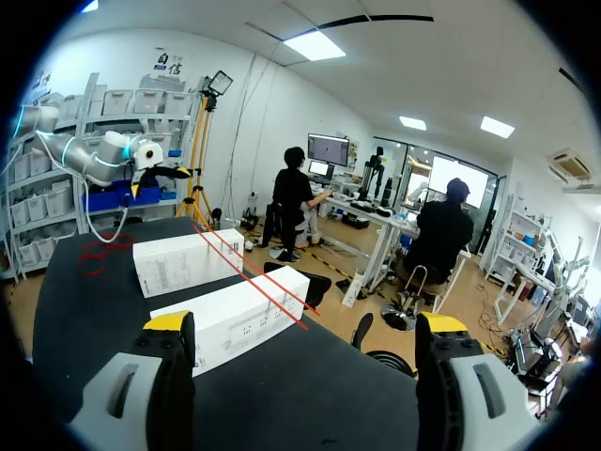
What's the depth of the point at <327, 191> in this frame? In centimetres, please. No need to be exact.
=> roughly 208 cm
I want to know how far the point at <265, 206> is from the camera. In centimetres, please. No need to be exact.
=> roughly 336 cm
How far is the tape at pixel <256, 281> from me, looking through this camera? In centimetres, please. No need to be exact.
=> roughly 33 cm
The point at <204, 367> or the point at <455, 146>: which one is farther away from the camera?
=> the point at <455, 146>
distance the point at <276, 206> and the tape at pixel <256, 281>
In centimetres, please. No need to be exact.
=> roughly 161 cm
